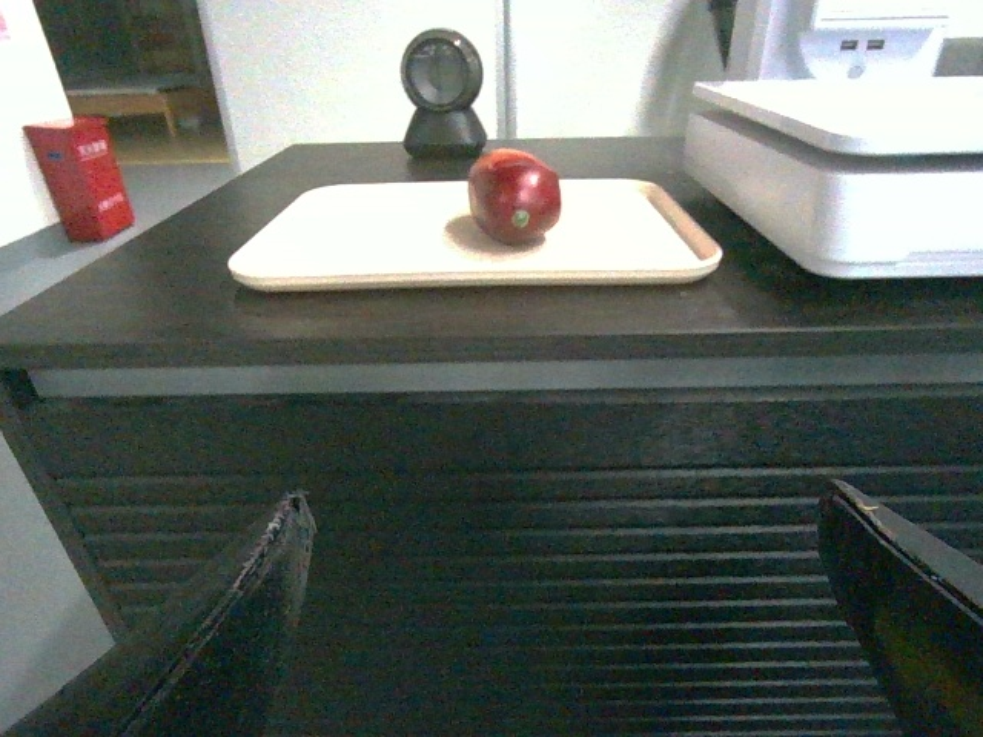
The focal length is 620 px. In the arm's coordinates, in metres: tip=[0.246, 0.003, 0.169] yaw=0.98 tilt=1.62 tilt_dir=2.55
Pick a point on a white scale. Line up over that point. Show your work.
White scale: at (859, 185)
Going straight down, the gripper lands: below the image
Gap right in the image ≈ 0.168 m
Gap up in the image ≈ 0.236 m
Image right, in the arm's axes = (cos(yaw), sin(yaw)) = (cos(0.98), sin(0.98)) = (0.557, 0.830)
Image up, in the arm's axes = (-sin(yaw), cos(yaw)) = (-0.830, 0.557)
Move = gap right · image right + gap up · image up = 0.168 · (0.557, 0.830) + 0.236 · (-0.830, 0.557) = (-0.102, 0.271) m
New position = tip + move = (0.246, 0.003) + (-0.102, 0.271) = (0.144, 0.274) m
Distance to move = √((-0.102)² + 0.271²) = 0.290 m
Lined up already (within 0.02 m)? 0.290 ≥ 0.02, so no
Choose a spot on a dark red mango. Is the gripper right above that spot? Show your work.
Dark red mango: at (513, 197)
Going straight down, the gripper lands: below the image
Gap right in the image ≈ -0.003 m
Gap up in the image ≈ 0.329 m
Image right, in the arm's axes = (cos(yaw), sin(yaw)) = (cos(0.98), sin(0.98)) = (0.557, 0.830)
Image up, in the arm's axes = (-sin(yaw), cos(yaw)) = (-0.830, 0.557)
Move = gap right · image right + gap up · image up = -0.003 · (0.557, 0.830) + 0.329 · (-0.830, 0.557) = (-0.275, 0.181) m
New position = tip + move = (0.246, 0.003) + (-0.275, 0.181) = (-0.029, 0.184) m
Distance to move = √((-0.275)² + 0.181²) = 0.329 m
Lined up (within 0.02 m)? 0.329 ≥ 0.02, so no
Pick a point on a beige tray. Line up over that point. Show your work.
Beige tray: at (369, 238)
Going straight down, the gripper lands: below the image
Gap right in the image ≈ -0.108 m
Gap up in the image ≈ 0.375 m
Image right, in the arm's axes = (cos(yaw), sin(yaw)) = (cos(0.98), sin(0.98)) = (0.557, 0.830)
Image up, in the arm's axes = (-sin(yaw), cos(yaw)) = (-0.830, 0.557)
Move = gap right · image right + gap up · image up = -0.108 · (0.557, 0.830) + 0.375 · (-0.830, 0.557) = (-0.371, 0.119) m
New position = tip + move = (0.246, 0.003) + (-0.371, 0.119) = (-0.125, 0.122) m
Distance to move = √((-0.371)² + 0.119²) = 0.390 m
Lined up already (within 0.02 m)? 0.390 ≥ 0.02, so no
